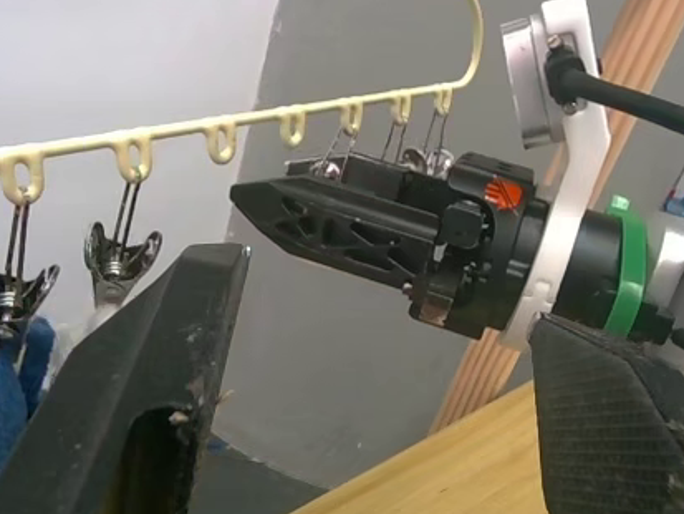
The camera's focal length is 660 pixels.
how much further back is point (199, 292) compared to point (48, 465)
1: 2.0 centimetres
2: 3.6 centimetres
Answer:
1
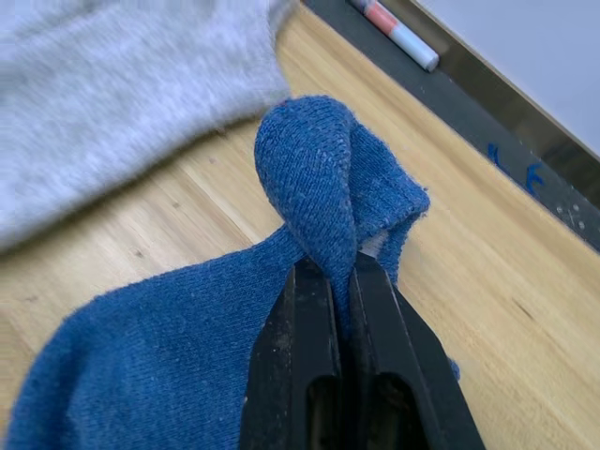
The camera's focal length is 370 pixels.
how much further back is point (134, 325) compared to point (395, 337)
1: 3.2 centimetres
2: 1.6 centimetres
Answer:
1
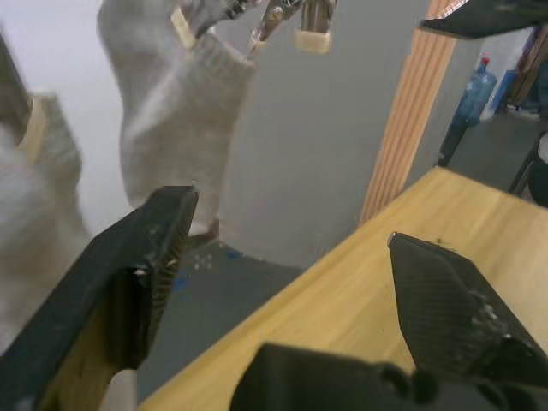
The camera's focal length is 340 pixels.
how much further back is point (524, 225) compared to point (479, 324)
1: 41.2 centimetres
2: 25.4 centimetres
Answer:
1
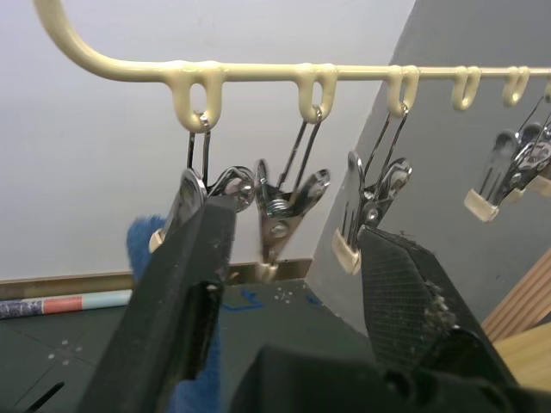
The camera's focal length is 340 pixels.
how much further back is point (54, 357) compared to point (281, 77)
1: 28.9 centimetres
2: 271.3 centimetres
3: 61.0 centimetres
4: 128.6 centimetres
Answer:
3
